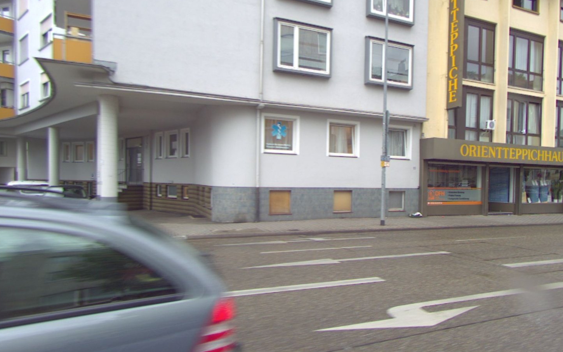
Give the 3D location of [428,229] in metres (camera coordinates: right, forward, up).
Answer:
(5.25, 13.39, -1.84)

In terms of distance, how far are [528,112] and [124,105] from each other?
21204 mm

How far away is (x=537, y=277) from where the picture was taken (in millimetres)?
6210

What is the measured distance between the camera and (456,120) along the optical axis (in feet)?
60.4

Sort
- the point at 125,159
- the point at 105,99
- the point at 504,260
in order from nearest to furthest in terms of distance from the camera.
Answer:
the point at 504,260
the point at 105,99
the point at 125,159

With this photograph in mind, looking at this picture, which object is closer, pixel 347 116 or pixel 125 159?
pixel 347 116

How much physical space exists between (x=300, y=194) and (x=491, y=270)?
9.11 meters

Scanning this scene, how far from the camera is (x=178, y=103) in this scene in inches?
637

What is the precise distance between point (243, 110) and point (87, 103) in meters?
7.69

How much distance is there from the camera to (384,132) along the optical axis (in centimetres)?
1443

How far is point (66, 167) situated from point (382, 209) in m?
24.0

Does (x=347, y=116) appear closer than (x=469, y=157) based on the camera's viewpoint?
Yes

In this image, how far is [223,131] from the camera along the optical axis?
14.3m

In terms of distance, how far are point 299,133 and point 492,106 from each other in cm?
1099

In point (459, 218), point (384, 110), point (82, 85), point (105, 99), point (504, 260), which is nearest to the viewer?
point (504, 260)

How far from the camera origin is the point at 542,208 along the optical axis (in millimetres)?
20769

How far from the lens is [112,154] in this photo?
13.1m

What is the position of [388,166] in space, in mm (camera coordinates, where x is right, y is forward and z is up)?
(4758, 16748, 391)

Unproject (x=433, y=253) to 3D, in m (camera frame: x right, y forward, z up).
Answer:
(3.38, 8.27, -1.65)

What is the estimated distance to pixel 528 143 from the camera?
18.8 metres

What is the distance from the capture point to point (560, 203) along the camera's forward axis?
21162 millimetres

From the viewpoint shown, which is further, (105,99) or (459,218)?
(459,218)

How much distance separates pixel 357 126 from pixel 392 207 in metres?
3.97
